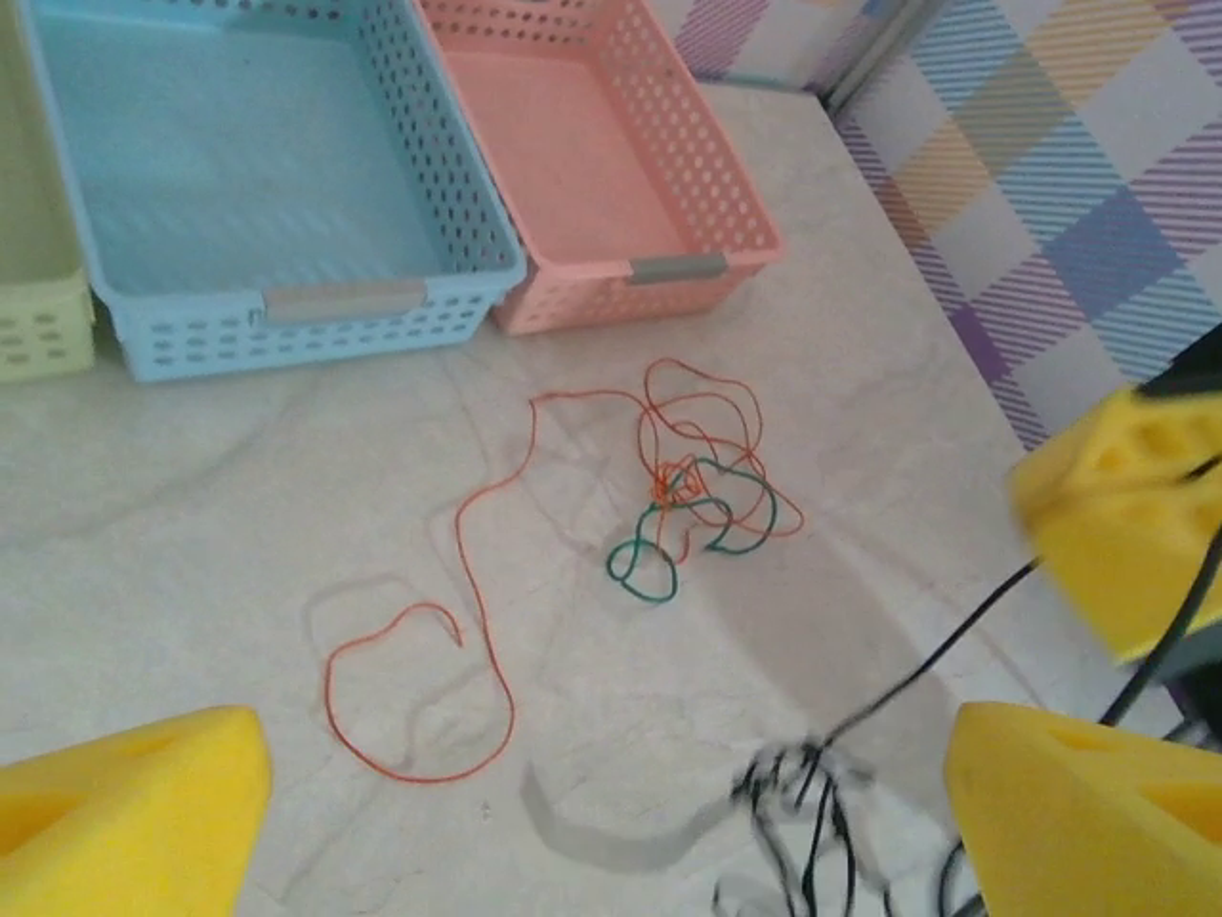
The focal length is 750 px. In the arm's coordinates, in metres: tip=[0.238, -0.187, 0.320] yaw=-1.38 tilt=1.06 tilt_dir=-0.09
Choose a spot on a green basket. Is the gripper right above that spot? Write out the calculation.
Green basket: at (44, 291)
Where the gripper would land: (306, 861)
Offset right in the picture ~ -0.150 m
Offset up in the picture ~ 0.201 m
Picture right, in the arm's axes = (cos(yaw), sin(yaw)) = (cos(-1.38), sin(-1.38)) = (0.190, -0.982)
Picture up, in the arm's axes = (-sin(yaw), cos(yaw)) = (0.982, 0.190)
Move = offset right * picture right + offset up * picture up = -0.150 * (0.190, -0.982) + 0.201 * (0.982, 0.190) = (0.169, 0.185) m
New position = tip + move = (0.238, -0.187) + (0.169, 0.185) = (0.407, -0.002) m
Distance to move = sqrt(0.169**2 + 0.185**2) = 0.251 m
Lined up (within 0.02 m)? 0.251 >= 0.02, so no
